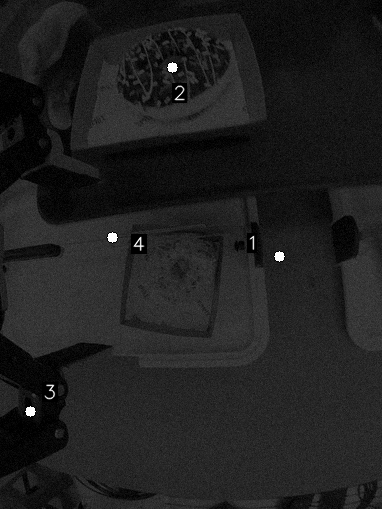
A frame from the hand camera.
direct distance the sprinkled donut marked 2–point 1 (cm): 28.2
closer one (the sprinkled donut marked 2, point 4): sprinkled donut marked 2
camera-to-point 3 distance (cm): 8.3
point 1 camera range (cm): 38.6
